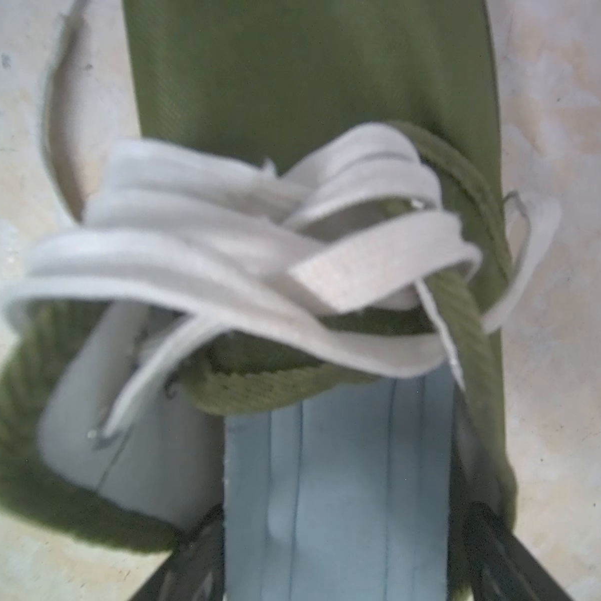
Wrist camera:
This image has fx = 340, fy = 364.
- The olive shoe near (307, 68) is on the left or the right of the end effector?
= left
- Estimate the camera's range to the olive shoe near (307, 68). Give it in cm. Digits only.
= 10.4
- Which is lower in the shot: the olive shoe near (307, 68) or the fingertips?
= the fingertips
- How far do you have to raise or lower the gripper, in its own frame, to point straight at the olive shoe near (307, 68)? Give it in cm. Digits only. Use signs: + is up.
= 10.5
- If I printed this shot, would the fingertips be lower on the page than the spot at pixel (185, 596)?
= no
